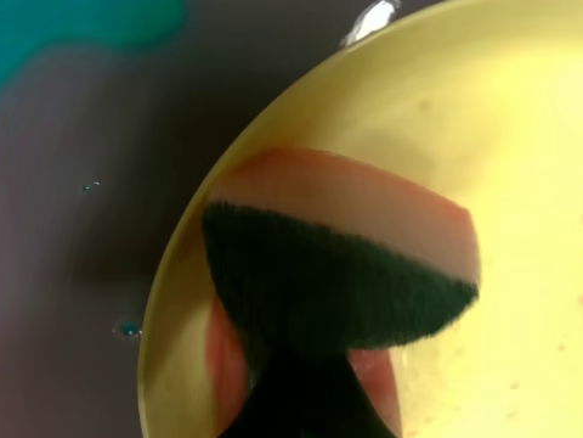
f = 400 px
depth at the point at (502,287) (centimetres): 10.7
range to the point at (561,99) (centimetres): 9.3
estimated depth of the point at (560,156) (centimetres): 9.6
